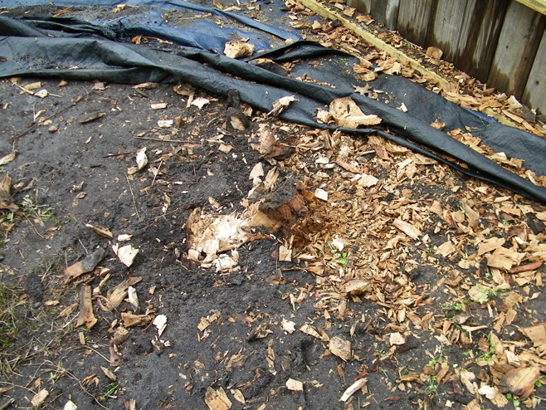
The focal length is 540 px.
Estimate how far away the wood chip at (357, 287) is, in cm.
146.0
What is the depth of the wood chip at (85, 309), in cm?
157.1
